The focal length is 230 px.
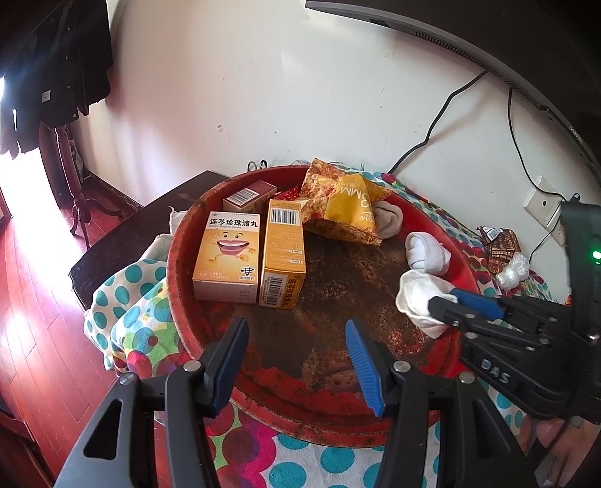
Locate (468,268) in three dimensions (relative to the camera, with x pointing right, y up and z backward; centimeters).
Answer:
(21.0, -1.2, -22.4)

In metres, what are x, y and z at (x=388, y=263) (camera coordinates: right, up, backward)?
(0.109, -0.005, -0.258)

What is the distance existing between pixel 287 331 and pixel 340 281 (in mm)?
77

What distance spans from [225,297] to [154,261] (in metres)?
0.168

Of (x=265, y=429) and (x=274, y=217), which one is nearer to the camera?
(x=265, y=429)

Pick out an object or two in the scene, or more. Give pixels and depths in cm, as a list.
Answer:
- reddish box (250, 195): 24.4 cm
- yellow snack bag (348, 207): 23.4 cm
- round red tray (180, 263): 16.1 cm
- polka-dot cloth (124, 297): 23.7 cm

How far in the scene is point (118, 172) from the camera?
938 millimetres

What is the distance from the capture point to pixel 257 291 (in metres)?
0.180

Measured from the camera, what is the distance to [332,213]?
235 mm

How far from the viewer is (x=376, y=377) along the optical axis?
70 mm

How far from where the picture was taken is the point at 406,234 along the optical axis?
1.015 ft

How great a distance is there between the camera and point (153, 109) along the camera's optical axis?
1.863 feet

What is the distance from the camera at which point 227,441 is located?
0.368 feet

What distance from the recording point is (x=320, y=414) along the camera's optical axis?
0.449ft

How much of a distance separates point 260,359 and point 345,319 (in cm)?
8.2

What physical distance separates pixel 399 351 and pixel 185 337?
6.85 inches

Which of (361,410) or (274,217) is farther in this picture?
(274,217)

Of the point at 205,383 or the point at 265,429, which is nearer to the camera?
the point at 205,383
